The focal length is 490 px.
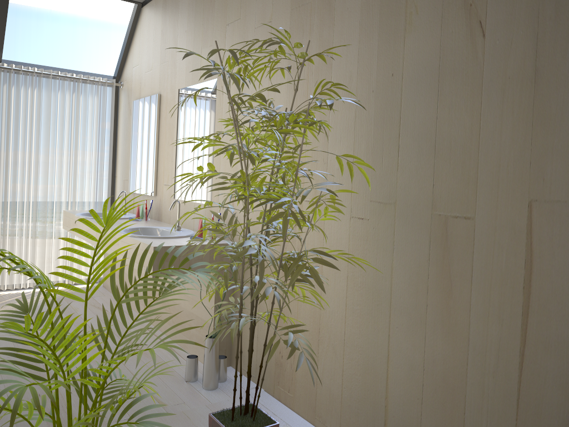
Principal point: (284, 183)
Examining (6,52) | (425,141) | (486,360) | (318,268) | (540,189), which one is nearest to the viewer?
(540,189)

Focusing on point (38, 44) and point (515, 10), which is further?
point (38, 44)

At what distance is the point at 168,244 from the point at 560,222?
81.3 inches

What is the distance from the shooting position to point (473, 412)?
1.70 metres

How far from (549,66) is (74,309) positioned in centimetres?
392

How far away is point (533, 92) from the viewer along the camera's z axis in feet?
5.11

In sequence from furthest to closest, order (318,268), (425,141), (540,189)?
1. (318,268)
2. (425,141)
3. (540,189)

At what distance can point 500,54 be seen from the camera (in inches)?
65.0

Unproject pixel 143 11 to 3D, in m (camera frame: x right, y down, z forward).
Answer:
(-1.32, -1.60, 4.59)

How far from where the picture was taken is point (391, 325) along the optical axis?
2012 millimetres

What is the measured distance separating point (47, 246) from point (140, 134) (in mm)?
1448

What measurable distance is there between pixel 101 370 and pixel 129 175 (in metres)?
3.59

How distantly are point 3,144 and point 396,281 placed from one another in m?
4.00

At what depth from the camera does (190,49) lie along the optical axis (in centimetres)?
371

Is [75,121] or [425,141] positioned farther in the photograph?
[75,121]

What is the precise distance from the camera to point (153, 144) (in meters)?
4.22

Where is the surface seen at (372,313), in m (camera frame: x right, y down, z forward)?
(0.38, 0.55, 2.10)

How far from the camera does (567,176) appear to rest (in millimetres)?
1466

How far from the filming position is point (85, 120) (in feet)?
16.0

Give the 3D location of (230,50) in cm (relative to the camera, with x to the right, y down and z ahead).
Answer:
(-18, -45, 164)

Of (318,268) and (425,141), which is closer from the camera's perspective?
(425,141)

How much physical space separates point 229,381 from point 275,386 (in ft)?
1.09

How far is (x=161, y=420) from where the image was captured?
2376mm
